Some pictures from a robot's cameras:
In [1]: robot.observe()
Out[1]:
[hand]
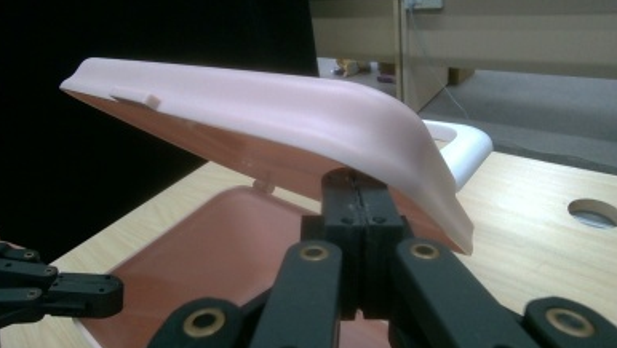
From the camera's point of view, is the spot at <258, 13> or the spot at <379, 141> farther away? the spot at <258, 13>
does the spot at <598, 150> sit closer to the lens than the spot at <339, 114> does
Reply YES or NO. NO
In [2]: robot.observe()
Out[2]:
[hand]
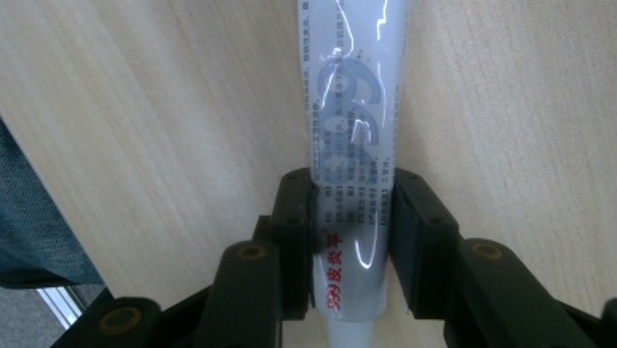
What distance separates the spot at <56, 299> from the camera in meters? 0.86 m
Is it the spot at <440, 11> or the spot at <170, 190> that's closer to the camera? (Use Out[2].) the spot at <440, 11>
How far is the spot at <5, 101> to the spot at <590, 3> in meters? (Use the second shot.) 0.18 m
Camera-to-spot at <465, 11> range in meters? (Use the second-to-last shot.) 1.42 m
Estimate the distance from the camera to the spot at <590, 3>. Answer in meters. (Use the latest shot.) 0.09 m
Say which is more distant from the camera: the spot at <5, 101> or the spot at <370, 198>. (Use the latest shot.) the spot at <5, 101>
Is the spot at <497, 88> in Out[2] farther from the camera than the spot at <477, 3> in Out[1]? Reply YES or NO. NO
